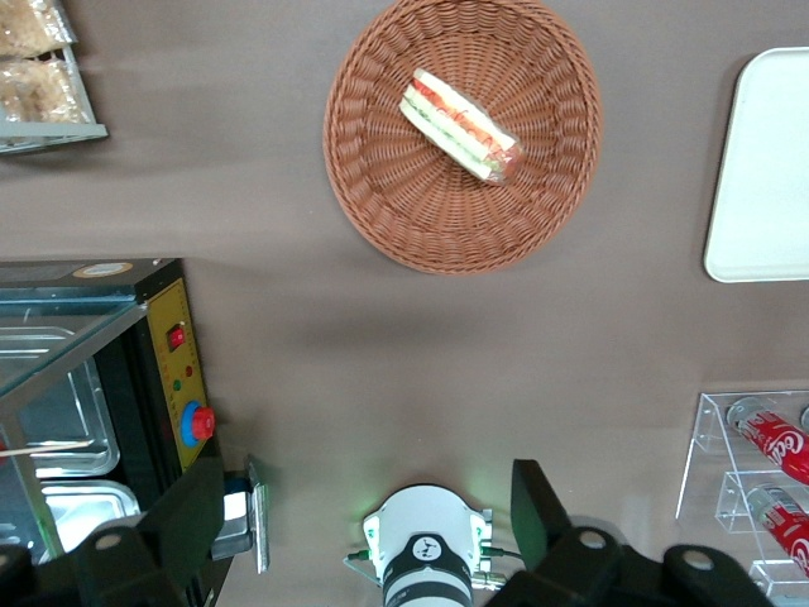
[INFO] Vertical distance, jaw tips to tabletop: 465 millimetres
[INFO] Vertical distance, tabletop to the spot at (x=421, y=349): 0 millimetres
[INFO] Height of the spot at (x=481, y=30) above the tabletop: 18 millimetres
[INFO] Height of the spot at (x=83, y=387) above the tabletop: 123 millimetres
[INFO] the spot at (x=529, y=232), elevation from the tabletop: 41 millimetres
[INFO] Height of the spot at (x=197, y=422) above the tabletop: 70 millimetres
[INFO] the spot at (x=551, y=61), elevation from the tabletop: 36 millimetres
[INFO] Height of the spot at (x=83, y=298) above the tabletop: 131 millimetres
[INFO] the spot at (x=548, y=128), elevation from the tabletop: 15 millimetres
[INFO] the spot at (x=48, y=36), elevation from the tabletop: 41 millimetres
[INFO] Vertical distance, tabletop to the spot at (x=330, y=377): 0 millimetres
